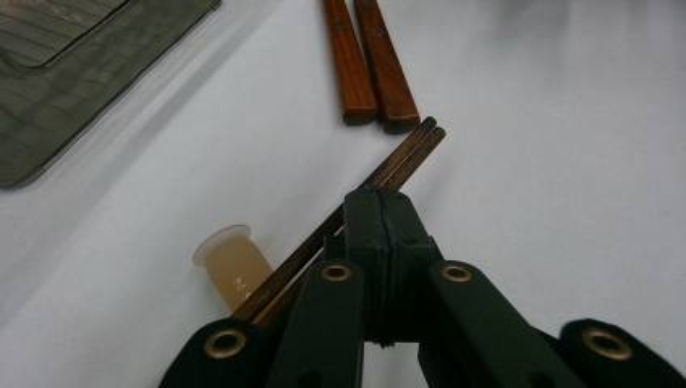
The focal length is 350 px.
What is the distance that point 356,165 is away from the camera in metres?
0.148

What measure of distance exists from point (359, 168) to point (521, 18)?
0.484 feet

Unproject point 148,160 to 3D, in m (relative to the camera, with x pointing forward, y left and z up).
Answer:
(0.147, 0.081, 0.013)

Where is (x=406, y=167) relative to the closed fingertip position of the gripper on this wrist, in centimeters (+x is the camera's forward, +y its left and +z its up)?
(0.5, -1.1, 1.5)

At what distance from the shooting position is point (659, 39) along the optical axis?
198 millimetres

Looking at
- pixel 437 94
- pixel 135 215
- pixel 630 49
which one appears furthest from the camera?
pixel 630 49

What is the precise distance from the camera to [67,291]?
11.8 cm

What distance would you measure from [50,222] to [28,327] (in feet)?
0.126

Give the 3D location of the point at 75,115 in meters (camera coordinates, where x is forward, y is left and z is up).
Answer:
(0.145, 0.111, 0.032)

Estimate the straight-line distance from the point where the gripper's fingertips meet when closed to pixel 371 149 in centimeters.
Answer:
4.8

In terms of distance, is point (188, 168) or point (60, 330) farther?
point (188, 168)

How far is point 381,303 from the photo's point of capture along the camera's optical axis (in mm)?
77

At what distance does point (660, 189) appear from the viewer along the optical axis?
14.6cm

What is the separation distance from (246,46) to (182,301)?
13.4cm

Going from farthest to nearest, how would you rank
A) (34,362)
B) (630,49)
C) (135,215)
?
(630,49) → (135,215) → (34,362)

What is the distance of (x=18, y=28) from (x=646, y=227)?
1.033ft

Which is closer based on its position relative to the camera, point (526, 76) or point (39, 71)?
point (39, 71)

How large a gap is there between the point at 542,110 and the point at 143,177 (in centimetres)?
18.2

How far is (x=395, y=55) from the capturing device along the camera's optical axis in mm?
169

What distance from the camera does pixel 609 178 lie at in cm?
14.8

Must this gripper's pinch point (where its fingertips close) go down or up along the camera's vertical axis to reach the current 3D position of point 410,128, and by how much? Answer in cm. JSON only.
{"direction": "up", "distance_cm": 3.5}

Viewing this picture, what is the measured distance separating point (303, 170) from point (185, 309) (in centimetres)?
6.7

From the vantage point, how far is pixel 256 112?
0.532ft

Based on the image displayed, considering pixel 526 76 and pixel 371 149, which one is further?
pixel 526 76

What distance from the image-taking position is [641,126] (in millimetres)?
164

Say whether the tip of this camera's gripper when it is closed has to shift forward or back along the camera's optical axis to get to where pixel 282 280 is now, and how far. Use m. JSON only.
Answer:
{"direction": "back", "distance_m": 0.022}

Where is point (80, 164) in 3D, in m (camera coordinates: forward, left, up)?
(0.145, 0.109, 0.012)
